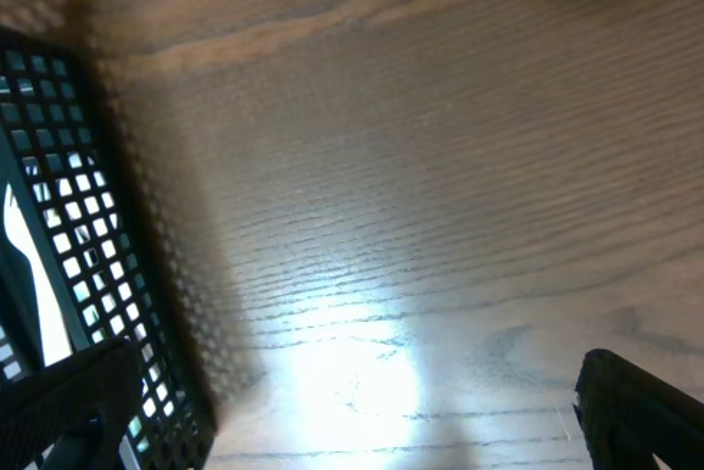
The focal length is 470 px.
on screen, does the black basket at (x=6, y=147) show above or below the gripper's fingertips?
above
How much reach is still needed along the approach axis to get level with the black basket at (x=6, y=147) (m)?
about 0.111 m
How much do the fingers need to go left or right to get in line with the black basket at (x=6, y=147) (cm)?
14.5 cm to the left
